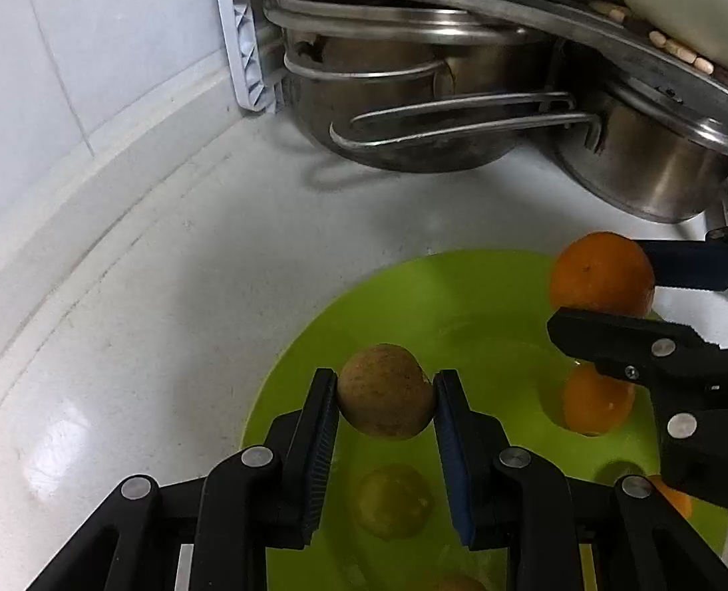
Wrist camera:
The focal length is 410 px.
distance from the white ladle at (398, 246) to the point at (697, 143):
white ladle not found
